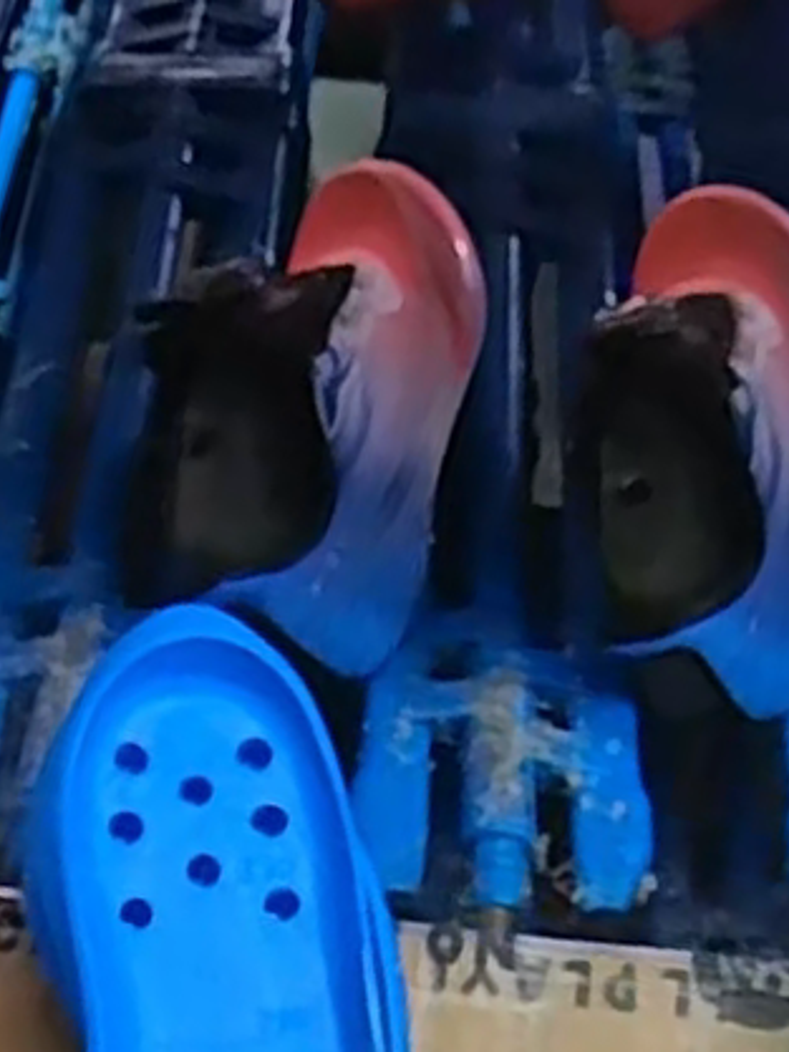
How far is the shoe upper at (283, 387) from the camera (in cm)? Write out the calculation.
Edges: (404, 164), (289, 642)
Real size: about 17.5 cm
Apparent size = sqrt((404 - 289)^2 + (642 - 164)^2) = 492 px
Focal length: about 1570 px
Distance from the camera = focal length * real size / apparent size = 1570 * 17.5 / 492 = 55.8 cm
